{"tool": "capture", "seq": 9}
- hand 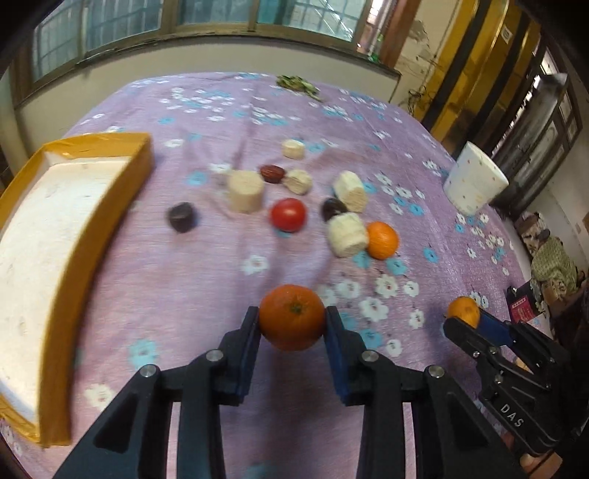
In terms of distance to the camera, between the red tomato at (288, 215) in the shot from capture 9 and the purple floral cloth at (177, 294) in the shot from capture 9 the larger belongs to the red tomato.
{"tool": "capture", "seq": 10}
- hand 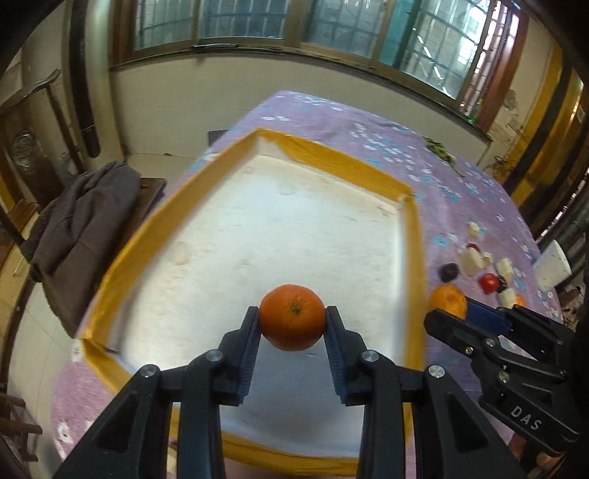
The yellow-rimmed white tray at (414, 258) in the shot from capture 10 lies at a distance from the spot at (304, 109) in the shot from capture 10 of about 437 millimeters.
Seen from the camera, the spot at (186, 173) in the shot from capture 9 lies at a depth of 214 millimeters.
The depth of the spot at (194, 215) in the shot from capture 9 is 177 millimeters.
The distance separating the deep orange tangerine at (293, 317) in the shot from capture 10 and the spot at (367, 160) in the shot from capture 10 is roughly 358 millimeters.
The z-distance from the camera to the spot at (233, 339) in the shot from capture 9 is 88 millimeters.
